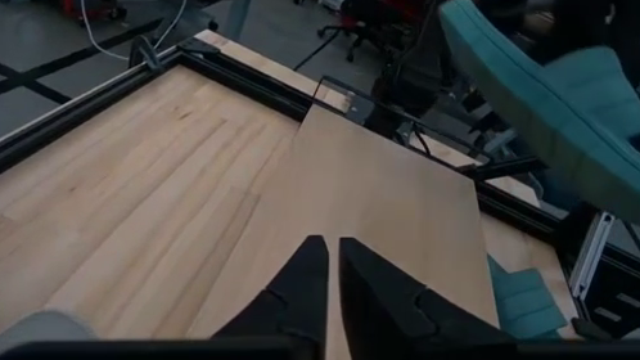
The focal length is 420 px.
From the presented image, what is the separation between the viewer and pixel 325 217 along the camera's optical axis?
32.2 cm

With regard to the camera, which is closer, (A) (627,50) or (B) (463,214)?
(A) (627,50)

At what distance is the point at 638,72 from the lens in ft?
1.077

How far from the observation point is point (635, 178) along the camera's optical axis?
11.02 inches

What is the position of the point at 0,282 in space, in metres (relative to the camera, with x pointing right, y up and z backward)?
(-0.266, -0.085, -0.326)

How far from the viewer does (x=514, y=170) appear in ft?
2.251

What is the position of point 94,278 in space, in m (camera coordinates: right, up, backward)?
(-0.205, -0.089, -0.362)

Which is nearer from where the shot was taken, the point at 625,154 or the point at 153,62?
the point at 625,154

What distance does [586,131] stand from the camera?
0.297m

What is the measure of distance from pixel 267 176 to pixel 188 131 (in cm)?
13.0

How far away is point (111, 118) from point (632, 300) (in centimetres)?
90.1

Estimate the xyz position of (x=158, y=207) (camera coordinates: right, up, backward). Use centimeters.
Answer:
(-18.0, -3.1, -45.3)

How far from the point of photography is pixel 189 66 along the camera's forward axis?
710mm

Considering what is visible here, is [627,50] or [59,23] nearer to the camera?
[627,50]

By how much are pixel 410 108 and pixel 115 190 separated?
448 mm

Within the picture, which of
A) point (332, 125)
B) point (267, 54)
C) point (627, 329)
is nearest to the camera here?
point (332, 125)

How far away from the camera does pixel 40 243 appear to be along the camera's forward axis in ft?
1.197

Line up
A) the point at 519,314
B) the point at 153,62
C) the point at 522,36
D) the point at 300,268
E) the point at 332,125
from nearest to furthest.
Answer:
the point at 300,268
the point at 522,36
the point at 332,125
the point at 519,314
the point at 153,62

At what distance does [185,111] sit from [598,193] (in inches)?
20.32

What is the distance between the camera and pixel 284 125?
693 millimetres

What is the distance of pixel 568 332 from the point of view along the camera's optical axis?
582mm

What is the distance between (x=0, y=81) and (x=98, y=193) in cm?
181.8

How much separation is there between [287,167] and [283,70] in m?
0.540
